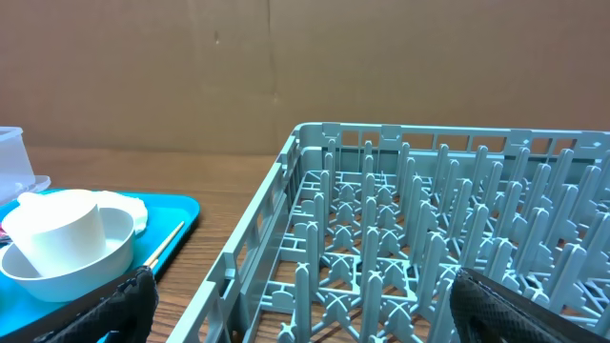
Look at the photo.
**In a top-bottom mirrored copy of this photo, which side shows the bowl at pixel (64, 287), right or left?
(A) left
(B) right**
(A) left

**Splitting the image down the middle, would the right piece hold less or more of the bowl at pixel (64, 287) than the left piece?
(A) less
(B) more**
(A) less

